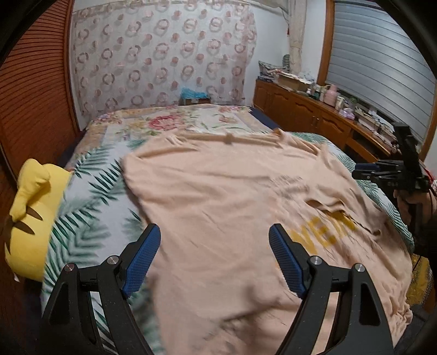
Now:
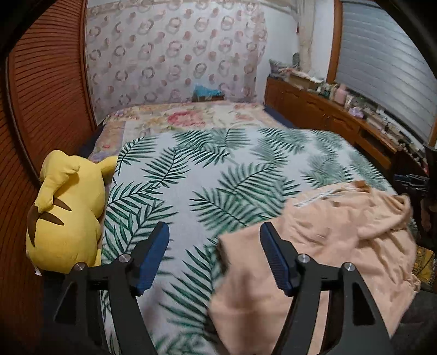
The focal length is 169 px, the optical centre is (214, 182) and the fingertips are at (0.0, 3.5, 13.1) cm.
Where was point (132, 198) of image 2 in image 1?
[75, 215]
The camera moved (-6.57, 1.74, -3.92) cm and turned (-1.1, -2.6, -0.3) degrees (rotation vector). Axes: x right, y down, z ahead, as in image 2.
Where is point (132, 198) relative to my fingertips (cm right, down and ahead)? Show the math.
In image 1: (75, 215)
Lens distortion: too large to triangulate
Depth ≈ 21.2 cm
Right of the camera ≈ -11.2 cm
Down from the camera ≈ 2.2 cm
From the fingertips = (right, down, depth) - fingertips = (-11.2, 2.2, 21.2) - (0.0, 3.5, 13.1) = (-11.2, -1.3, 8.1) cm
Would the fingertips close on that exact spot? no
